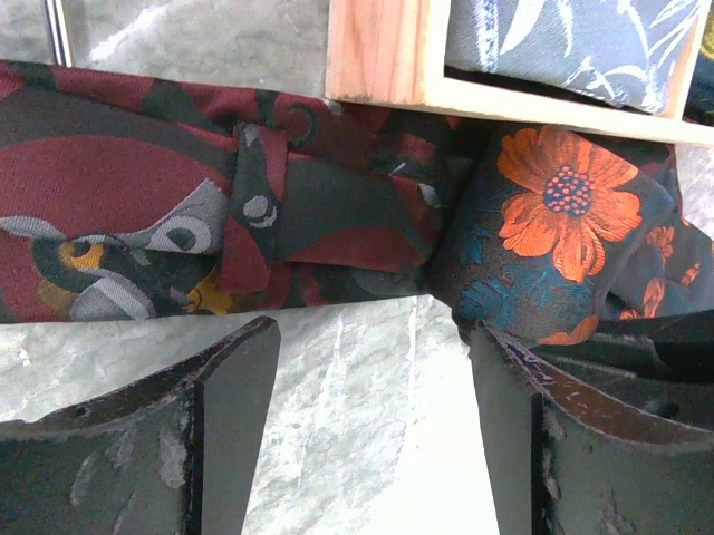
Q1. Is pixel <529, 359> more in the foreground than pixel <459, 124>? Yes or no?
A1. yes

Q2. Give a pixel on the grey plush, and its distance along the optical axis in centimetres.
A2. No grey plush in view, so I can't say.

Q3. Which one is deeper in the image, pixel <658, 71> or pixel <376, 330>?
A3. pixel <376, 330>

